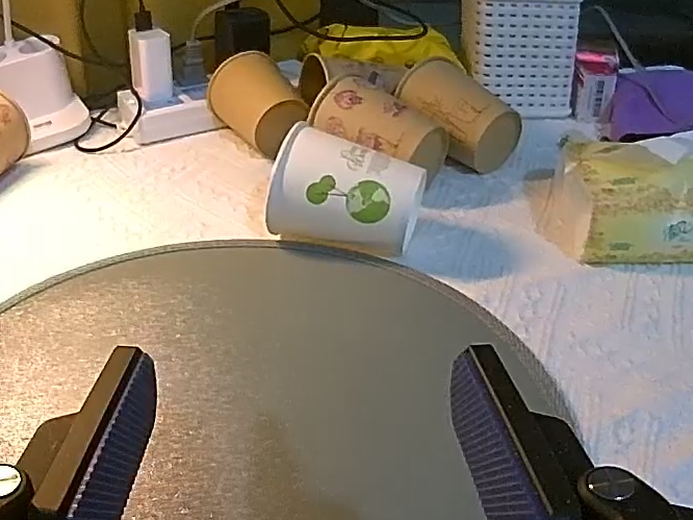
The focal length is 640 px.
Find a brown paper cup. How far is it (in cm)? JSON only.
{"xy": [481, 125], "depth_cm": 44.1}
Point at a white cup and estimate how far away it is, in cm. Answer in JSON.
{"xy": [337, 191], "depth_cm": 36.0}
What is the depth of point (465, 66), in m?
0.582
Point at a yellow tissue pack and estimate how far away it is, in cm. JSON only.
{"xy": [620, 205], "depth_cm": 34.2}
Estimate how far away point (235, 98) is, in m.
0.501
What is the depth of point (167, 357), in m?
0.301
